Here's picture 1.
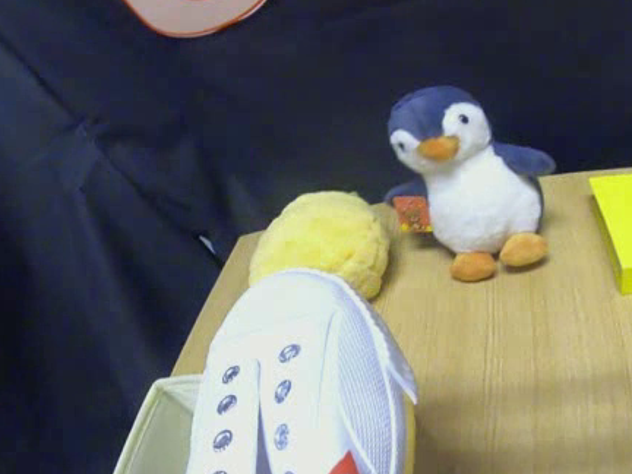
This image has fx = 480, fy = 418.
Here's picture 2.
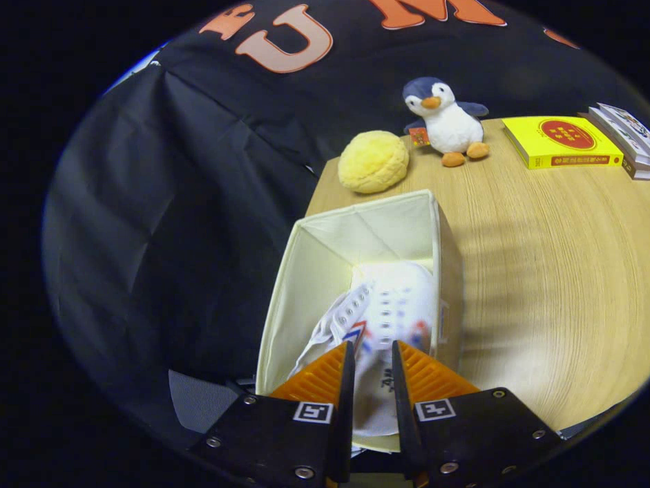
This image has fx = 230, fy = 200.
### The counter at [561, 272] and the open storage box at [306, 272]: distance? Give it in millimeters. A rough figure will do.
371

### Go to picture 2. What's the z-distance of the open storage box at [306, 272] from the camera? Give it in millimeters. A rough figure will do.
311

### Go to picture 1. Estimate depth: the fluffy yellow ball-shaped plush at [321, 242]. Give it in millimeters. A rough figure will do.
498

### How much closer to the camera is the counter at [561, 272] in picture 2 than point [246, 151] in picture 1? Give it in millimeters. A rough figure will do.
729

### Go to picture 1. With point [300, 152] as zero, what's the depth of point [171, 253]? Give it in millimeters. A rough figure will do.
146

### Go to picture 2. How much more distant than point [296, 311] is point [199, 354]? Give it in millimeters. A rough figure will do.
350

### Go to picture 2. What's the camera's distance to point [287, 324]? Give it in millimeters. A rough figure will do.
268

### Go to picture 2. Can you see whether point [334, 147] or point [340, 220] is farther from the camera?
point [334, 147]

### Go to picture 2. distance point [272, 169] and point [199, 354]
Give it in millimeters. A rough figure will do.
868

